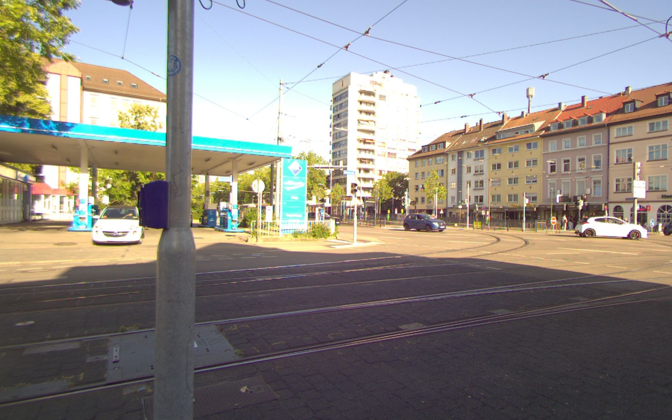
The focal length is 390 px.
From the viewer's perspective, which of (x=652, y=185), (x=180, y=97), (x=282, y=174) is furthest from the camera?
(x=652, y=185)

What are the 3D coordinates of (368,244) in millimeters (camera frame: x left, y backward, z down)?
(-1426, -16849, 1451)

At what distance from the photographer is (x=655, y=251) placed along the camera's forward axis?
1429cm

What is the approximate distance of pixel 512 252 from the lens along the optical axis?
13.1 meters

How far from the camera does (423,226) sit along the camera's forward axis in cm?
3285

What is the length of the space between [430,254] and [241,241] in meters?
8.08

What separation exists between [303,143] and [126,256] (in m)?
22.6

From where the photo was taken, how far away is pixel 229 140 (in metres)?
22.5

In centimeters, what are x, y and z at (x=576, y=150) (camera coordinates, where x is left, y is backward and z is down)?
(-3595, -5750, -862)

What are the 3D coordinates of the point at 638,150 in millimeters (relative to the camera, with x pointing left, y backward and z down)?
(-39854, -50373, -7567)

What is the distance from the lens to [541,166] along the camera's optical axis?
62.3 m

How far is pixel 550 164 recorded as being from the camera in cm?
6366

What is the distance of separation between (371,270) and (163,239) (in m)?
11.6

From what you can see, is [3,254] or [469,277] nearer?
[469,277]

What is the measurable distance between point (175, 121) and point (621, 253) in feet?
53.2

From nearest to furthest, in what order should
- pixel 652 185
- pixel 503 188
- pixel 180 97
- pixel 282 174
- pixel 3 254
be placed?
pixel 180 97 < pixel 3 254 < pixel 282 174 < pixel 652 185 < pixel 503 188

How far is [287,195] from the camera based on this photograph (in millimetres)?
19815

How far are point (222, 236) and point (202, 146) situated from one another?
18.2ft

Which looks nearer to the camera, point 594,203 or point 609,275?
point 609,275

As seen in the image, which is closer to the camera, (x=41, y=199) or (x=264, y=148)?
(x=264, y=148)

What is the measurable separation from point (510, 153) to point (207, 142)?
5926cm

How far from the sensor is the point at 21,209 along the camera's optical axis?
35.1 m

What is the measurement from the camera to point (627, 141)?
51.5m
